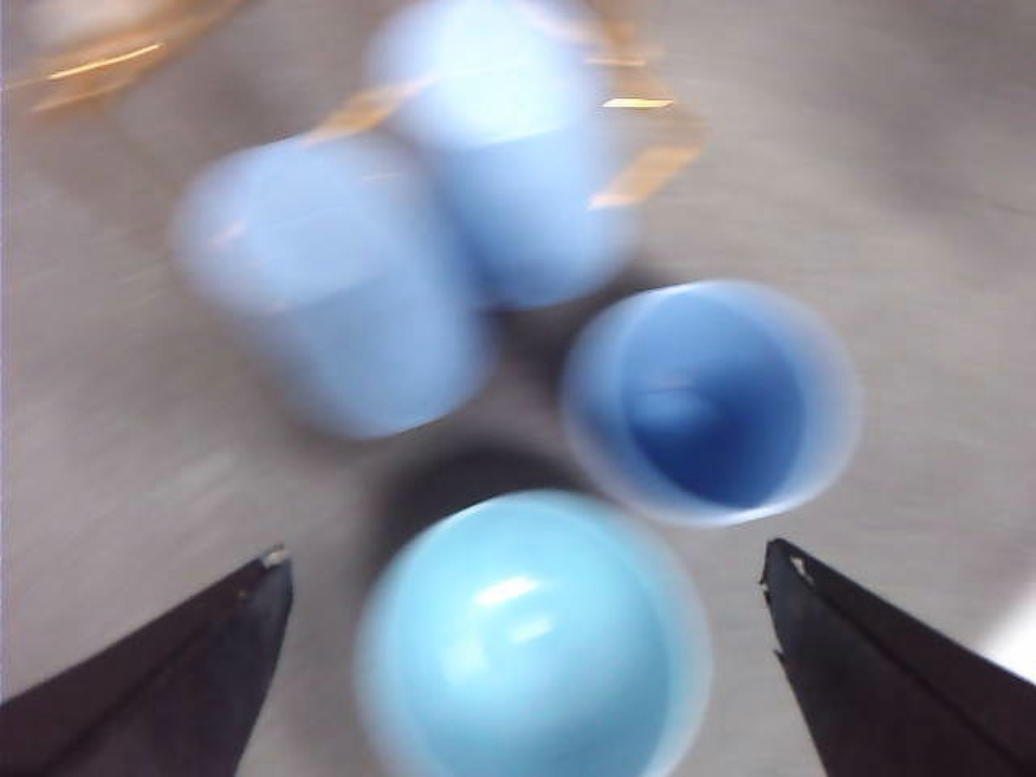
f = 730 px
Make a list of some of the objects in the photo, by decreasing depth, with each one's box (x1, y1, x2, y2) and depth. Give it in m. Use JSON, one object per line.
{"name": "light blue cup", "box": [355, 490, 712, 777], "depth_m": 0.329}
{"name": "light blue cup", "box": [369, 0, 635, 308], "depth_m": 0.233}
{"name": "light blue cup", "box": [173, 138, 490, 437], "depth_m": 0.219}

